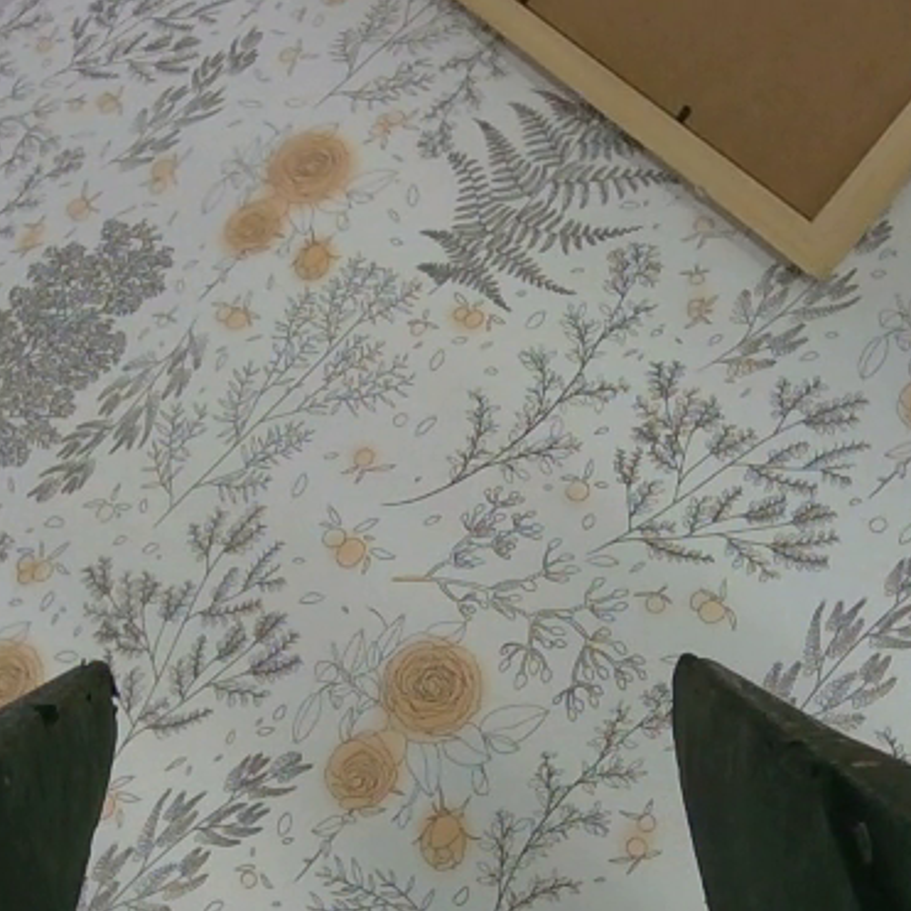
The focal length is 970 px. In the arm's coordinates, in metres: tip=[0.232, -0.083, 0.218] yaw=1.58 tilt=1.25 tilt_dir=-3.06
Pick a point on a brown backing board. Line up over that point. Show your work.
Brown backing board: pixel (811, 84)
Going straight down, the gripper lands at: (520, 833)
Error right in the image ≈ 0.144 m
Error up in the image ≈ 0.310 m
Image right, in the arm's axes = (cos(yaw), sin(yaw)) = (cos(1.58), sin(1.58)) = (-0.009, 1.000)
Image up, in the arm's axes = (-sin(yaw), cos(yaw)) = (-1.000, -0.009)
Move = error right × image right + error up × image up = 0.144 × (-0.009, 1.000) + 0.310 × (-1.000, -0.009) = (-0.311, 0.141) m
Target = tip + move = (0.232, -0.083) + (-0.311, 0.141) = (-0.079, 0.058) m
Length of the move = √((-0.311)² + 0.141²) = 0.341 m
Already lined up (within 0.02 m)? 0.341 ≥ 0.02, so no
